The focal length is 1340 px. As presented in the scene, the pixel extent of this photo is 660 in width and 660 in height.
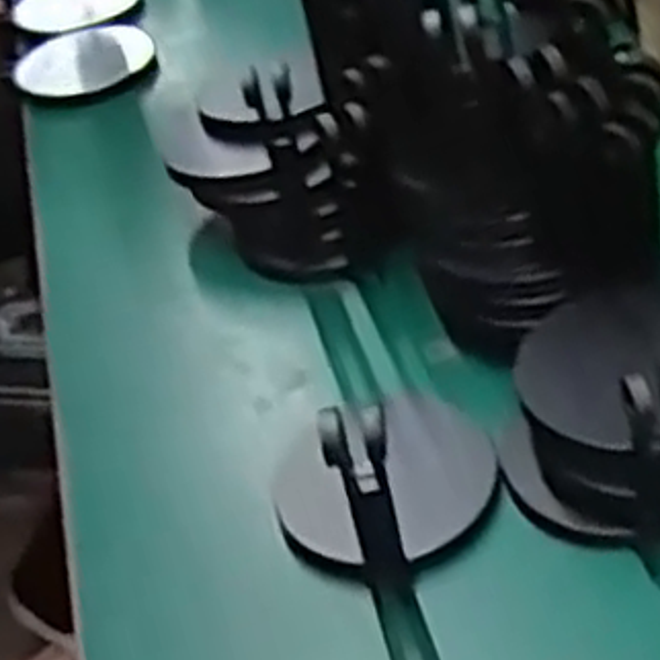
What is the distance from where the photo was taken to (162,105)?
37.42 inches

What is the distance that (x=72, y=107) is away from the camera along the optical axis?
3.097 feet

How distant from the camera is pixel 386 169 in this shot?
67.1 centimetres

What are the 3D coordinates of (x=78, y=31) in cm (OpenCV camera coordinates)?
(-18.8, -22.4, 100.7)

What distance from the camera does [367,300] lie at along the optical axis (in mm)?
727

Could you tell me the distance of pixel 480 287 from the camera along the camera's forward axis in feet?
2.129

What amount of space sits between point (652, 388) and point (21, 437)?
0.611m

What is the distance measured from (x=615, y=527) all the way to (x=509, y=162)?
17.3 cm

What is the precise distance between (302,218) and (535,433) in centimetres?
22.1

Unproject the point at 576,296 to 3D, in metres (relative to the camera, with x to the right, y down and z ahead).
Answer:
(0.116, -0.016, 0.624)

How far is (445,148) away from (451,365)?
0.111m

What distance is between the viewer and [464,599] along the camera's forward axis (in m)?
0.586

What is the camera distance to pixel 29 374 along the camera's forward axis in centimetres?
100.4

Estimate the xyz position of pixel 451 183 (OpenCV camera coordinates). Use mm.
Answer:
(60, -72, 650)

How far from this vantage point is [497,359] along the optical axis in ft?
2.142

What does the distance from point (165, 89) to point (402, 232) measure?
0.323 m

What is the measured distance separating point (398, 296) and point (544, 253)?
3.84 inches

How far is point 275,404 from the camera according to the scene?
0.669 metres
